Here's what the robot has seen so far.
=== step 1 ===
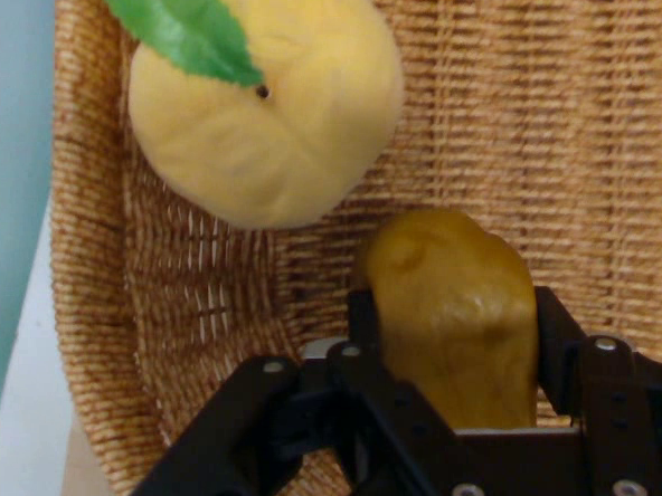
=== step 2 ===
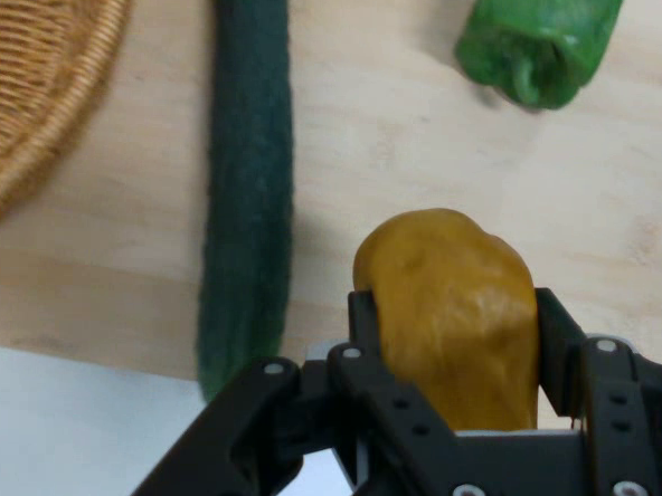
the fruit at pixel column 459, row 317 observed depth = 16.7 cm
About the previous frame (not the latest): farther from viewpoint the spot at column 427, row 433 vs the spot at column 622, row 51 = The spot at column 622, row 51
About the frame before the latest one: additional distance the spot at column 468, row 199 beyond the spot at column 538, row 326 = 5.6 cm
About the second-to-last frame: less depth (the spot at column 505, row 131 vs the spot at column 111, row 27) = The spot at column 111, row 27
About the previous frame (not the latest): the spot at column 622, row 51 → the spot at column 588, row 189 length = 4.7 cm
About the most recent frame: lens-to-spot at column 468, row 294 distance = 17.0 cm
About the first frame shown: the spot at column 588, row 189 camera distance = 22.6 cm
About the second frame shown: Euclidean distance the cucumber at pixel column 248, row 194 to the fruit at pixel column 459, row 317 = 14.9 cm
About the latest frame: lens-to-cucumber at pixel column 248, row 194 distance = 29.3 cm
